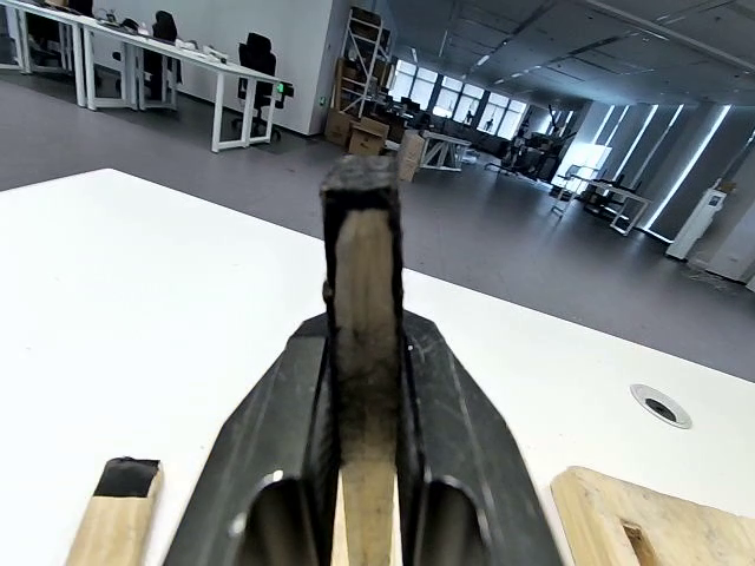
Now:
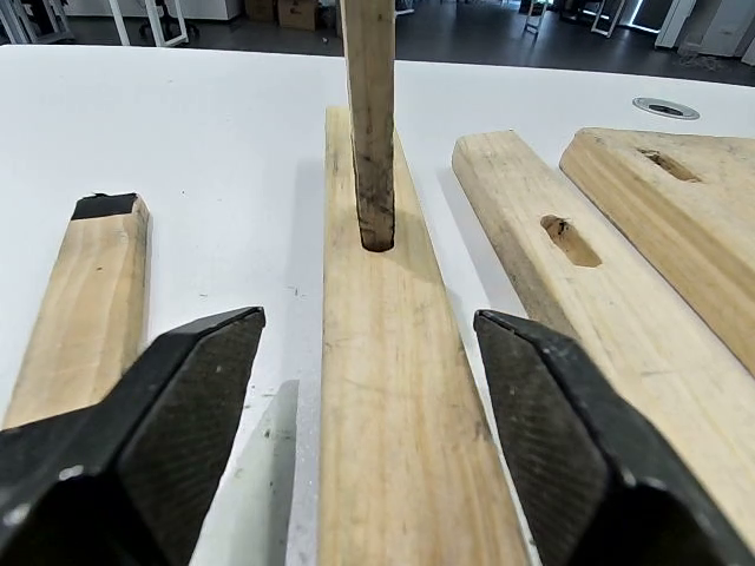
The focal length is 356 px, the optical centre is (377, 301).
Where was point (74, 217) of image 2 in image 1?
[97, 492]
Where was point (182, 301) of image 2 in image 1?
out of view
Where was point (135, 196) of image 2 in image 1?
[156, 466]
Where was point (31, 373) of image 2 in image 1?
out of view
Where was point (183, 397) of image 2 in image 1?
on the gripper
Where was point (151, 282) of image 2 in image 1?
out of view
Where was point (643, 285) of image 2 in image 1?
out of view
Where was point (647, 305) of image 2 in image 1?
out of view
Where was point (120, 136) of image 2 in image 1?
[174, 338]
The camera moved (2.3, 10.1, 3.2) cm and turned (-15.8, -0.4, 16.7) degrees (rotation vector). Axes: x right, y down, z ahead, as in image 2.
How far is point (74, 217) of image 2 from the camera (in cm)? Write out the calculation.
In image 1: (97, 492)
Lens distortion: small
Without the rotation = (97, 492) rotated by (15.8, 0.4, -16.7) degrees = (180, 440)
Shift in y = 440 − 217 = 223 px
Pixels from centre = 440 − 301 = 139 px
Depth = (focal length × move down − pixels from centre × move ahead) ÷ shift = (356 × 10.1 − 139 × 3.2) ÷ 223 = (3595.6 − 444.8) ÷ 223 = 3150.8 ÷ 223 = 14.1 cm
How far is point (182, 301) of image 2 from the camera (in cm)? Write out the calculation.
In image 1: out of view, so can't triangulate
Depth by eye ≈ 13.2 cm
